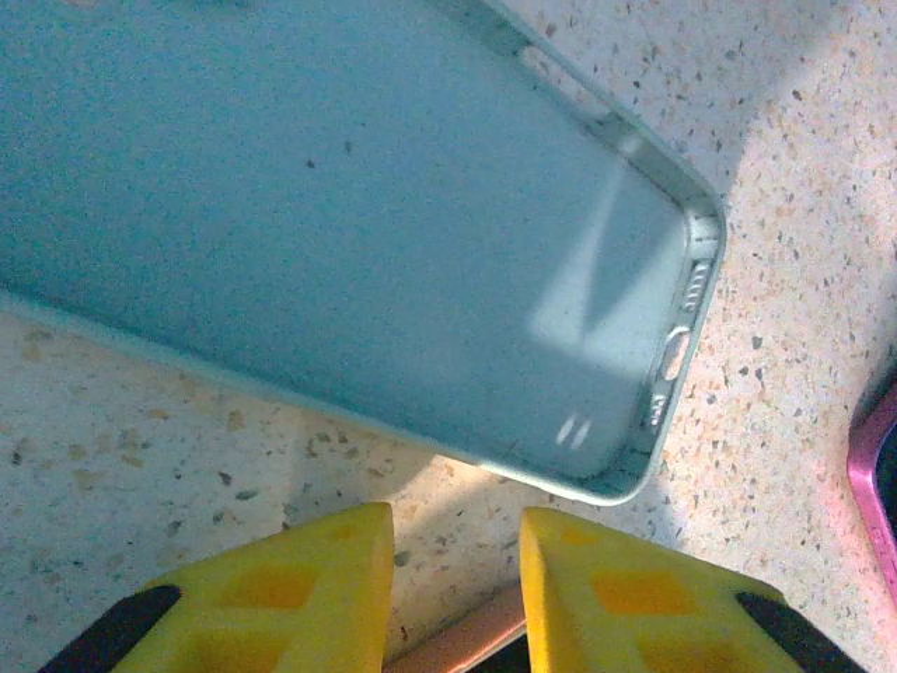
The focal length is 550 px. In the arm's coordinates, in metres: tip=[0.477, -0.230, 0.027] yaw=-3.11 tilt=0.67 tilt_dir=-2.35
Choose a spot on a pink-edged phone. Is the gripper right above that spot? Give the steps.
Pink-edged phone: pixel (873, 438)
Spot straight below the gripper: (425, 514)
Error right in the image ≈ 0.146 m
Error up in the image ≈ 0.001 m
Image right, in the arm's axes = (cos(yaw), sin(yaw)) = (cos(-3.11), sin(-3.11)) = (-1.000, -0.032)
Image up, in the arm's axes = (-sin(yaw), cos(yaw)) = (0.032, -1.000)
Move = error right × image right + error up × image up = 0.146 × (-1.000, -0.032) + 0.001 × (0.032, -1.000) = (-0.146, -0.006) m
New position = tip + move = (0.477, -0.230) + (-0.146, -0.006) = (0.331, -0.236) m
Distance to move = √((-0.146)² + (-0.006)²) = 0.146 m
Lined up (within 0.02 m)? 0.146 ≥ 0.02, so no
